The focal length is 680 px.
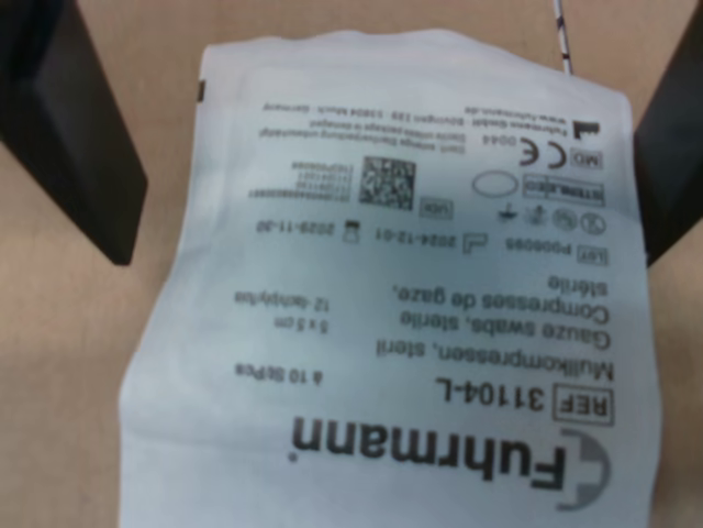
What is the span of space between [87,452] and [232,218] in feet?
0.175

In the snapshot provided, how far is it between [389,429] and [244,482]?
20 mm

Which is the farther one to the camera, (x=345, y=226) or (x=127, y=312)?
(x=127, y=312)

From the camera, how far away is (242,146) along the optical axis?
0.341 feet

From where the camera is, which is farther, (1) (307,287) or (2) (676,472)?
(2) (676,472)

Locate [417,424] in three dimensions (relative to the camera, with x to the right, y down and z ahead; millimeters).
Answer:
(8, 21, 87)

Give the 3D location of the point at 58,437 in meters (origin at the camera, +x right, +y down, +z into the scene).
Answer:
(-0.052, 0.031, 0.121)

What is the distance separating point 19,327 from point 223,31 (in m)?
0.076

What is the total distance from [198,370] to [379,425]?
2.5 cm

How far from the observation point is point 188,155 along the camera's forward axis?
0.465 ft

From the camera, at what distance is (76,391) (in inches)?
4.89

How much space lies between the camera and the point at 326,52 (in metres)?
0.113

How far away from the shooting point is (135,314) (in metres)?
0.129

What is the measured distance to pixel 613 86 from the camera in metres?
0.142

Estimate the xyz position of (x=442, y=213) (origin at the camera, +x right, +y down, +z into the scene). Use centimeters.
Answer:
(1.3, -0.7, 9.7)

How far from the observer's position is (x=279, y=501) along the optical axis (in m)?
0.088

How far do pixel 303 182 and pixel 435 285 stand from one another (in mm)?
25

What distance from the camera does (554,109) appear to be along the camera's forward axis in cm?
10.7

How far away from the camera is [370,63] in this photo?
0.111m

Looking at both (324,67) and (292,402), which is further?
(324,67)

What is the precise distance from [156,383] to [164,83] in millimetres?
81
